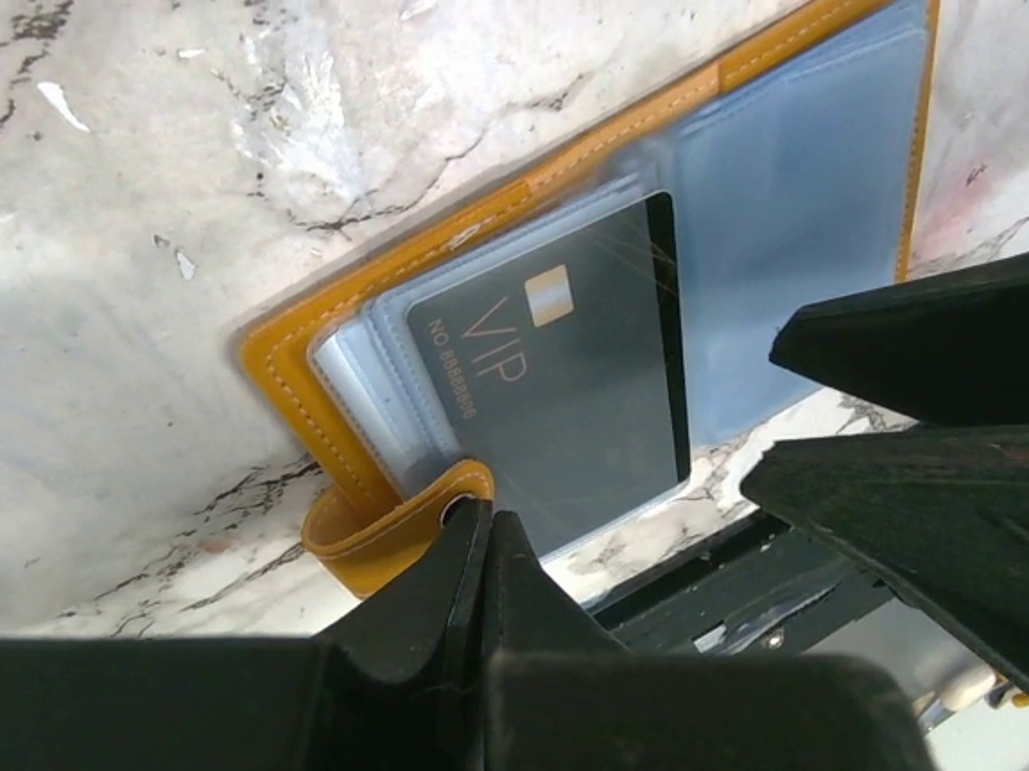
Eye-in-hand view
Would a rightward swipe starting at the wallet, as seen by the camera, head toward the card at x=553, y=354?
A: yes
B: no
B: no

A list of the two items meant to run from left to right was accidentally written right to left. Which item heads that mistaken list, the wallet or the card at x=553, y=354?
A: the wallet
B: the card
A: the wallet

